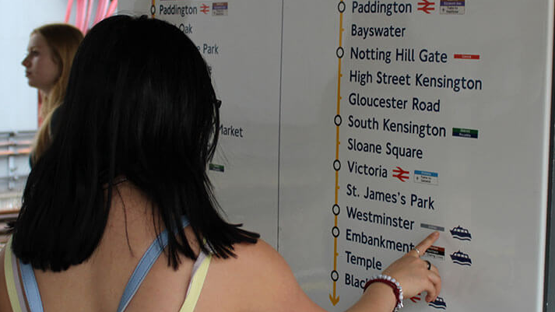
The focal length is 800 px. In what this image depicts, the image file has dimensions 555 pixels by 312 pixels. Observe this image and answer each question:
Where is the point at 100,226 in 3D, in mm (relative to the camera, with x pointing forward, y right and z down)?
(1243, -271, 107)

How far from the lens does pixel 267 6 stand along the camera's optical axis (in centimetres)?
214

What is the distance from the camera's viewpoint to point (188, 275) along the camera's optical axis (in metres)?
1.24

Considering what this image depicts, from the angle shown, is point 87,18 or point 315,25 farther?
point 87,18

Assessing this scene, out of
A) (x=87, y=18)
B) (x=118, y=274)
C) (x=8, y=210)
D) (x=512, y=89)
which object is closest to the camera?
(x=118, y=274)

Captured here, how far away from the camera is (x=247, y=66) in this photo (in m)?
2.23

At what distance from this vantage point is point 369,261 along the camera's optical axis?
1.93 metres

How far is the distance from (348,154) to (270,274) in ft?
2.25

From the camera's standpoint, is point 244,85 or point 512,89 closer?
point 512,89

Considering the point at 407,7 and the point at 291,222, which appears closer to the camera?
the point at 407,7

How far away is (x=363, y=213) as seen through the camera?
1921 mm

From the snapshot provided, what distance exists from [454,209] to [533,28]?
0.43 meters

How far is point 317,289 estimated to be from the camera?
82.3 inches

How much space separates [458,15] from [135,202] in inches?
32.0

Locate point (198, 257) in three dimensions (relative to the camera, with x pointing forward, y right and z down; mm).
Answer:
(1237, -120, 155)

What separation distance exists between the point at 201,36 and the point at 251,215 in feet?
1.83

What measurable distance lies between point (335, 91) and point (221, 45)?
1.68 feet

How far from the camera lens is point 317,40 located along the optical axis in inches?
78.2

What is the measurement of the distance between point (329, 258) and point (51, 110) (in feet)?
6.53

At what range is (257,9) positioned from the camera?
85.6 inches

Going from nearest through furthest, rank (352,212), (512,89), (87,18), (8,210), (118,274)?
(118,274), (512,89), (352,212), (8,210), (87,18)

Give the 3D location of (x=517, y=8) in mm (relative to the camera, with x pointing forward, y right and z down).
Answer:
(1555, 477, -292)

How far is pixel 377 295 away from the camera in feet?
5.20
